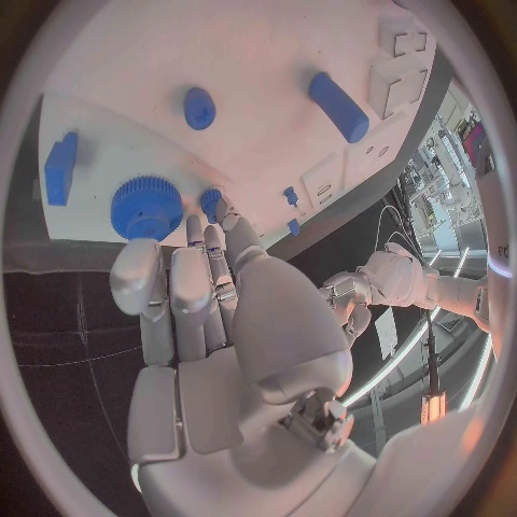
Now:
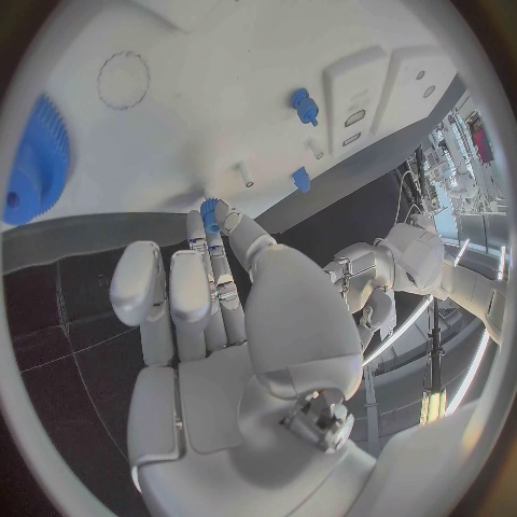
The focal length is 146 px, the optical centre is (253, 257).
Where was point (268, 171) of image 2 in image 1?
[271, 224]
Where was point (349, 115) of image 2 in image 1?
[319, 190]
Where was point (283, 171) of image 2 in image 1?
[281, 221]
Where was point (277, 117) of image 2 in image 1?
[276, 200]
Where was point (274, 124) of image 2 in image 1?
[274, 203]
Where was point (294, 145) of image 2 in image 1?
[287, 210]
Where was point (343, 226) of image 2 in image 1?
[335, 256]
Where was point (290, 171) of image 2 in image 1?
[285, 221]
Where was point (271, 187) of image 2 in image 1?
[273, 233]
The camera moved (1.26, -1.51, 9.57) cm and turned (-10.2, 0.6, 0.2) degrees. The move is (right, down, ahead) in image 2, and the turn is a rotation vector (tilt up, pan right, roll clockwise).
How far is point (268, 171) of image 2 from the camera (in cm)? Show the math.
In image 1: (271, 224)
Lens distortion: too large to triangulate
Estimated depth: about 15.9 cm
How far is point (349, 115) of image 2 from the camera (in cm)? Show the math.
In image 1: (319, 190)
Lens distortion: too large to triangulate
Estimated depth: about 9.3 cm
